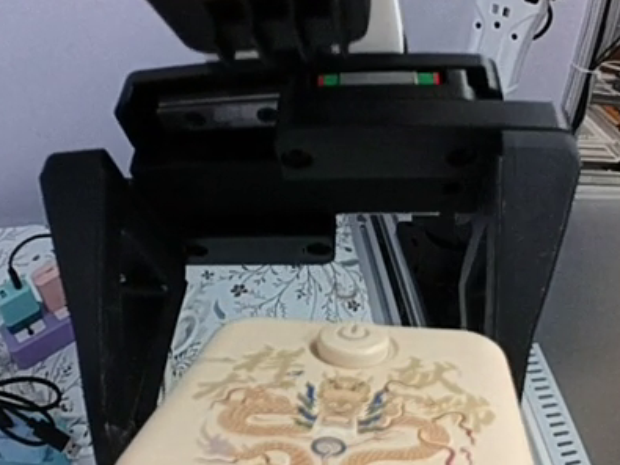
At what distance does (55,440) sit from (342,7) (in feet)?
1.288

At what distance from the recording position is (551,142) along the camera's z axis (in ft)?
0.360

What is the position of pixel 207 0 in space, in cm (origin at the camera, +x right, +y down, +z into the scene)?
(-1.8, -4.1, 8.8)

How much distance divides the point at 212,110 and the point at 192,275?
49.6 cm

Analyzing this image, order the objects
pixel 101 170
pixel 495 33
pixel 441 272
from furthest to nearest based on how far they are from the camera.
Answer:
pixel 441 272
pixel 495 33
pixel 101 170

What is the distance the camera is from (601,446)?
435mm

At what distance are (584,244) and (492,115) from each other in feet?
2.182

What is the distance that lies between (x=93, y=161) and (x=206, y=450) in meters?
0.081

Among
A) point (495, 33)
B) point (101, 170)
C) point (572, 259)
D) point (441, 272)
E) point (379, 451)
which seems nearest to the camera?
point (379, 451)

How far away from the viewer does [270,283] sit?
1.993 ft

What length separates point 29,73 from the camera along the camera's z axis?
620 millimetres

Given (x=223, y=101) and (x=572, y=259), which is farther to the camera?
(x=572, y=259)

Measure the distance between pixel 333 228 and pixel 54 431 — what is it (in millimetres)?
327

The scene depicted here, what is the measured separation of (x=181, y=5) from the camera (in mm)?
88

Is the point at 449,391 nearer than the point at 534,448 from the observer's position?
Yes

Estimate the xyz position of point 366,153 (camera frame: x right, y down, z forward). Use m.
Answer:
(0.013, -0.019, 0.125)

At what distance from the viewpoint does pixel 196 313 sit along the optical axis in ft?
1.859

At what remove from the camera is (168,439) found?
0.069 m

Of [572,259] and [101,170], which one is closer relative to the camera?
[101,170]

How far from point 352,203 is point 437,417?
0.091 meters

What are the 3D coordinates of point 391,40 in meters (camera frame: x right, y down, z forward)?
(0.023, -0.056, 0.149)

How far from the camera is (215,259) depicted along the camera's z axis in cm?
17.7

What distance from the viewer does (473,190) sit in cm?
13.7
